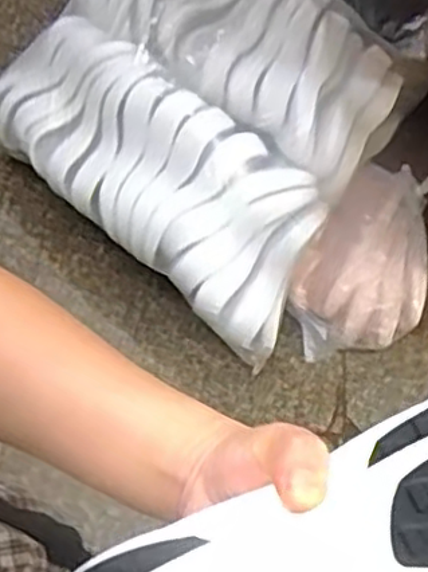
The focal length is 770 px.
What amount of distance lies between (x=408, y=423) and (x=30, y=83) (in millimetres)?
1334

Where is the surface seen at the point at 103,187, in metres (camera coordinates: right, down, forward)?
(-0.187, -0.167, 1.372)

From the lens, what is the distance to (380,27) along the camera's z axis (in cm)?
146.4

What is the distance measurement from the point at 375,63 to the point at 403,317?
463 mm

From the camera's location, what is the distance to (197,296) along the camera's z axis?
1317 mm

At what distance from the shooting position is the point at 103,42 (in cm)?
142.0

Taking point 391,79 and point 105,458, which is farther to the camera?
point 391,79

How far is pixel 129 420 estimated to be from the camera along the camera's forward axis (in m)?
0.371

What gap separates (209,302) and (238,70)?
0.400m

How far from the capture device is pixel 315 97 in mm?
1350

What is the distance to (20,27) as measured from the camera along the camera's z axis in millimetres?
1932

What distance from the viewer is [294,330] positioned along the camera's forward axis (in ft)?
5.007

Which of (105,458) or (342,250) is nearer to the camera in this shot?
(105,458)

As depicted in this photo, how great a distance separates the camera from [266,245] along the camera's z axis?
4.256 ft

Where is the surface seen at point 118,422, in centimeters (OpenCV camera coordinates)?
(-4.5, 6.6, 37.2)

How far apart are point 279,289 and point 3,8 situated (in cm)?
112.4

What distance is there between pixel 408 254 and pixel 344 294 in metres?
0.164

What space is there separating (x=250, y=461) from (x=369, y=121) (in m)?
1.135

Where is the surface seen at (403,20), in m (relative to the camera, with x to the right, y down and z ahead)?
(0.351, -0.484, 1.442)

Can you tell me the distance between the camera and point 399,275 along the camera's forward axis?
142.4 centimetres
